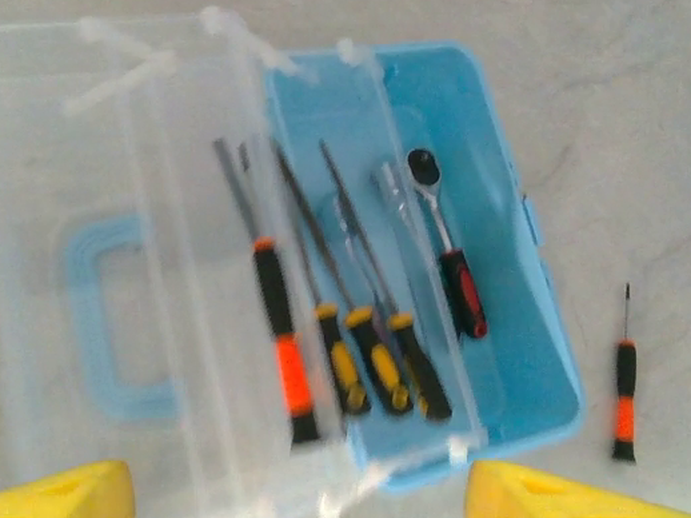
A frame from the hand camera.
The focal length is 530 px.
To stop the small black-and-orange screwdriver at (623, 397) from being pushed sideways into the red-and-black grip at (452, 270), which side of the small black-and-orange screwdriver at (623, 397) should a stopper go on, right or left, as the camera sees it?
A. right
B. left
B
If the photo were flipped horizontally, which side would the small black-and-orange screwdriver at (623, 397) be on, left or right?
A. left
B. right
A
Is the red-and-black grip at (452, 270) neither right of the centre nor in the exact middle of the photo?
A. no
B. yes
A
